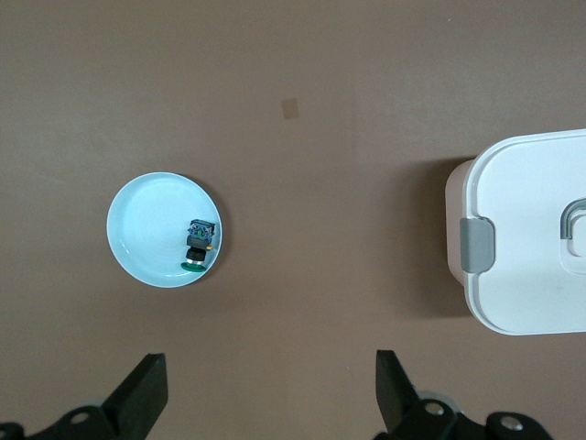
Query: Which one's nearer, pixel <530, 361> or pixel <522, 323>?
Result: Pixel <522, 323>
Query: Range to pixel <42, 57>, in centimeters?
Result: 54.4cm
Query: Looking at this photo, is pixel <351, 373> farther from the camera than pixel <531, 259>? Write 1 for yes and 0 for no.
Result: 1
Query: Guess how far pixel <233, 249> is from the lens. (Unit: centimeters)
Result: 57.6cm
